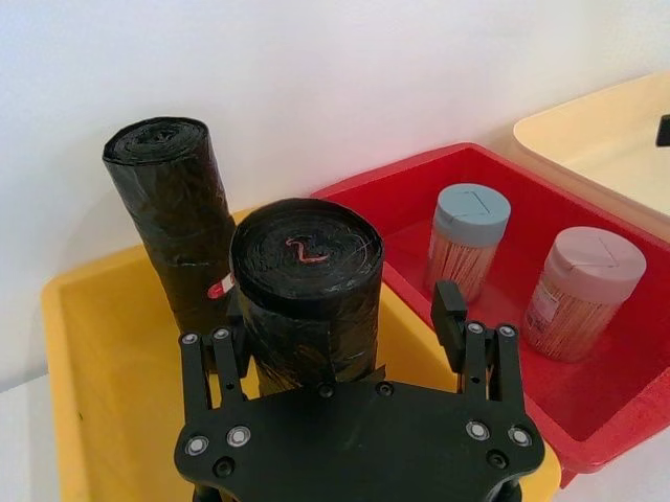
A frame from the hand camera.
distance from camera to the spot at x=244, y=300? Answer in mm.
about 139 mm
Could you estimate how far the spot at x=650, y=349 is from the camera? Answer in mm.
about 291 mm
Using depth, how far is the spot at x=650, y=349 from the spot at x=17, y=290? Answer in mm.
about 429 mm
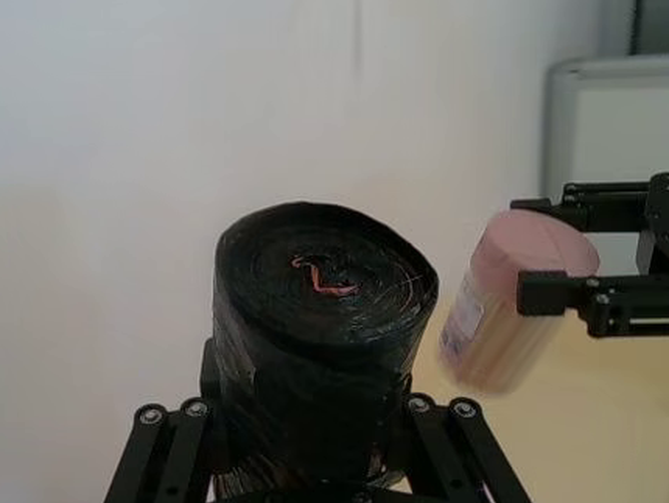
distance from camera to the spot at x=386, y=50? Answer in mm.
about 483 mm
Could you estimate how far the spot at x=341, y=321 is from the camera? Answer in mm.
about 132 mm
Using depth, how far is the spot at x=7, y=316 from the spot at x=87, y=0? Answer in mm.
about 138 mm
